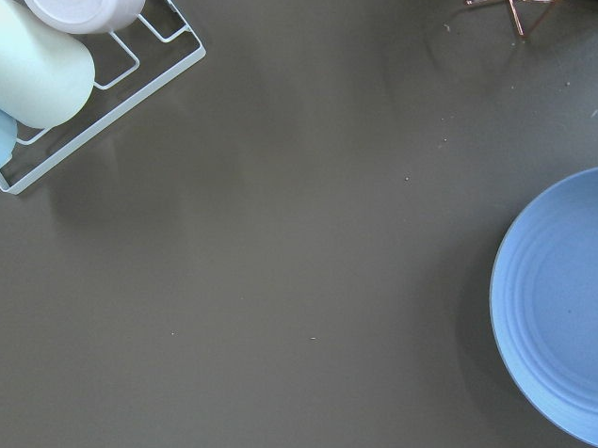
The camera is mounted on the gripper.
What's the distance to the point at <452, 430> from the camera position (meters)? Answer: The point at <452, 430> sits about 0.362 m away.
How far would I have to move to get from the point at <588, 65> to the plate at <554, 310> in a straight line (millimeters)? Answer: Close to 220 mm.
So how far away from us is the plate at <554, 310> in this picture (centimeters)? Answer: The plate at <554, 310> sits about 36.5 cm away.
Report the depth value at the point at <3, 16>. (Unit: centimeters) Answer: That's 26.3 cm.
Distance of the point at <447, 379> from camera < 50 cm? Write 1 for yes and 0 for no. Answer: 1
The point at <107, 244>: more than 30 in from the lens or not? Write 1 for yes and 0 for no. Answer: 0
